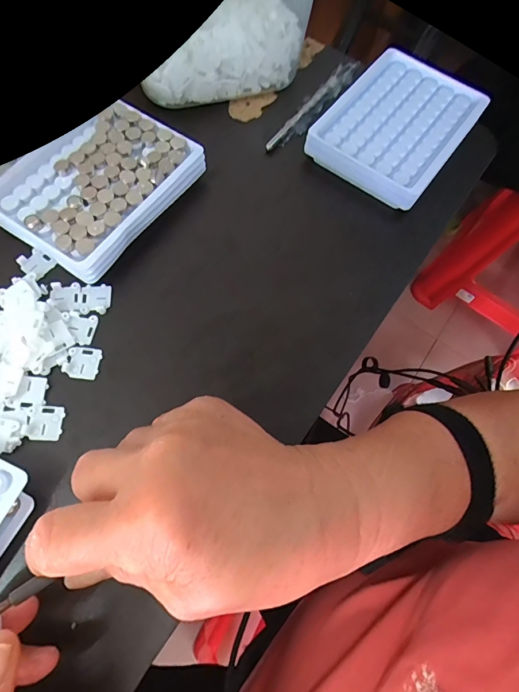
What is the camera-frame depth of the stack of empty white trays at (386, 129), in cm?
31.8
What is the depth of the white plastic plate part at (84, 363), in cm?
24.7
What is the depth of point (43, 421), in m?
0.230
